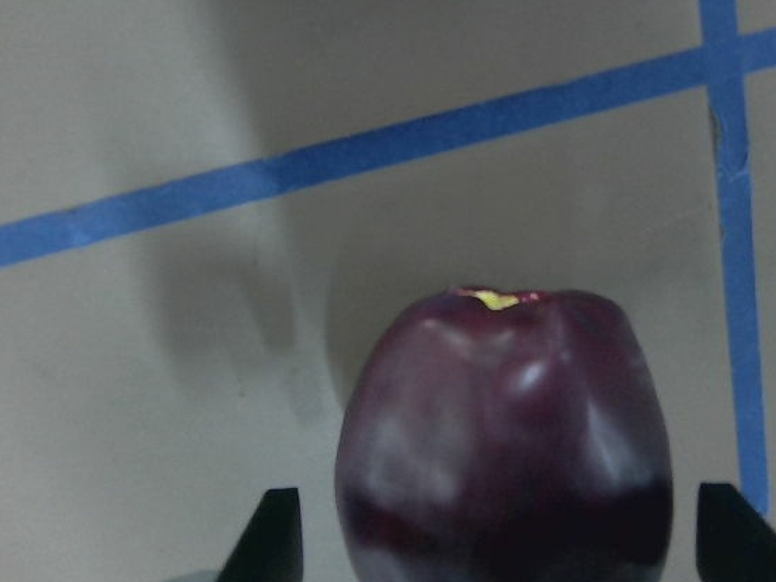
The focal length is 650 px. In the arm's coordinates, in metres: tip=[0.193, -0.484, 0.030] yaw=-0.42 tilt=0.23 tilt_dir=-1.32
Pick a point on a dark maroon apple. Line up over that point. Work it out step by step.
Dark maroon apple: pixel (504, 434)
Spot straight below the gripper: (494, 499)
Error right in the image ≈ -0.001 m
Error up in the image ≈ 0.027 m
Image right, in the arm's axes = (cos(yaw), sin(yaw)) = (cos(-0.42), sin(-0.42)) = (0.913, -0.408)
Image up, in the arm's axes = (-sin(yaw), cos(yaw)) = (0.408, 0.913)
Move = error right · image right + error up · image up = -0.001 · (0.913, -0.408) + 0.027 · (0.408, 0.913) = (0.010, 0.025) m
Goal = tip + move = (0.193, -0.484) + (0.010, 0.025) = (0.203, -0.459) m
Distance to move = √(0.010² + 0.025²) = 0.027 m
Lined up already (within 0.02 m)? 0.027 ≥ 0.02, so no
